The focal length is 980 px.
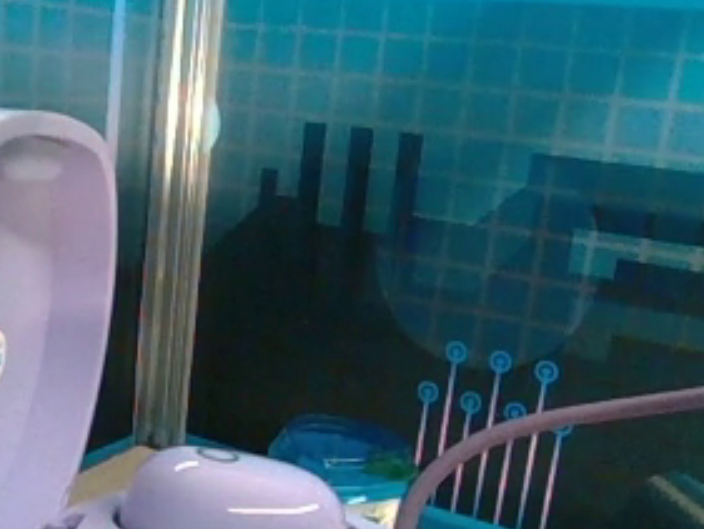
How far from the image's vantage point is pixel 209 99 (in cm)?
87.1

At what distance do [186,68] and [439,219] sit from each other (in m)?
0.260

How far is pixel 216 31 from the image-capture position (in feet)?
2.836

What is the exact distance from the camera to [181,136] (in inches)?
34.18

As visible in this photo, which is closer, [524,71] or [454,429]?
[524,71]

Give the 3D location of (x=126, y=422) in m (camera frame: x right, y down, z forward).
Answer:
(-0.214, 0.150, 0.902)

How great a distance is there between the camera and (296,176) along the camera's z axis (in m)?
0.856

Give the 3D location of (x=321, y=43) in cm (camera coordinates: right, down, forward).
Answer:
(-2.8, -18.5, 83.3)

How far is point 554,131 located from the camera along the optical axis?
767mm

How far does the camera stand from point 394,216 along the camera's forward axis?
0.825m

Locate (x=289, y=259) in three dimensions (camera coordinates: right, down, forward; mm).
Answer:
(-57, -4, 866)

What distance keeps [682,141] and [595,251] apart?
9.9 centimetres

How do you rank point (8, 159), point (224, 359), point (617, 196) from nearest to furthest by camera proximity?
point (8, 159) < point (617, 196) < point (224, 359)

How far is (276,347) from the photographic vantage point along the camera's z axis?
0.882m

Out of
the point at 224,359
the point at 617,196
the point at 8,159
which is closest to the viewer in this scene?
the point at 8,159

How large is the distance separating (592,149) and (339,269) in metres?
0.228

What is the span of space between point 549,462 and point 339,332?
204mm

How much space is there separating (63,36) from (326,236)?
0.899 ft

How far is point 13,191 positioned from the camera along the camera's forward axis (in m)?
0.080

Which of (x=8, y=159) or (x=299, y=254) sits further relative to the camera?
(x=299, y=254)

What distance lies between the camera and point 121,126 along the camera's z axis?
2.710ft

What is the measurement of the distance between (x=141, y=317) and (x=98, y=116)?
0.647ft

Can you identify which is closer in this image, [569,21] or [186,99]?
[569,21]
